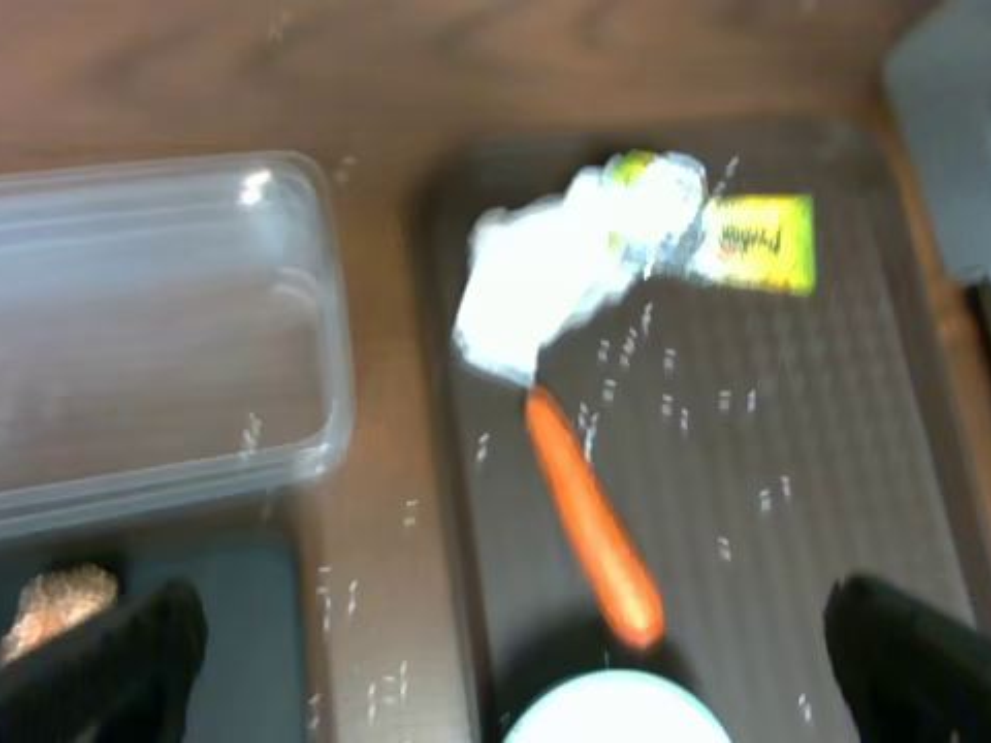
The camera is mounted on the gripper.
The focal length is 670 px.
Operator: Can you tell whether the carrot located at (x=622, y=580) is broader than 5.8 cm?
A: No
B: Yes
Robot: A: No
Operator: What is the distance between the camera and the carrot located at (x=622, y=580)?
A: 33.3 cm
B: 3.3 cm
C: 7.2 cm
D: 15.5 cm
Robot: A: 33.3 cm
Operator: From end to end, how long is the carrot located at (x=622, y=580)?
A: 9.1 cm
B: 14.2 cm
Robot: B: 14.2 cm
